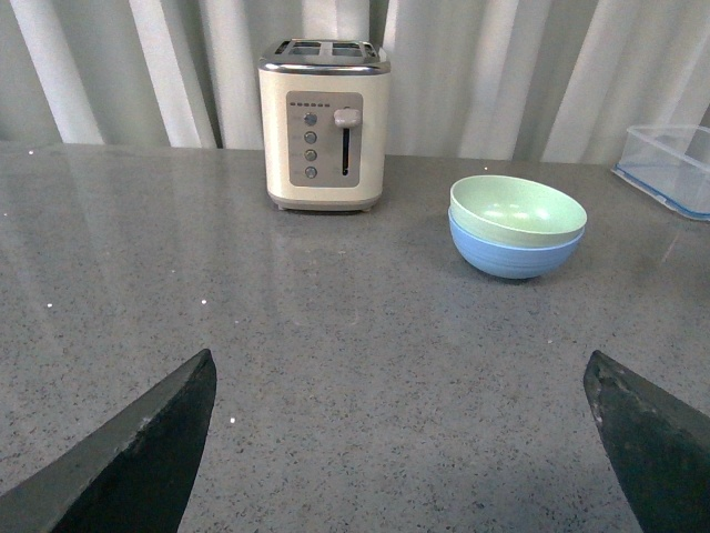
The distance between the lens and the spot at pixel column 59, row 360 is 34.2 centimetres.
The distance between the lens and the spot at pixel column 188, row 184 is 65.0 centimetres.
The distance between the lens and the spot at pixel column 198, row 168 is 70.9 centimetres.
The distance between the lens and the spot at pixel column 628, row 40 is 68.7 centimetres.
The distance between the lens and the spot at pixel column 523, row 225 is 50.8 centimetres.
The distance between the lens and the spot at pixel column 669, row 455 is 7.7 centimetres.
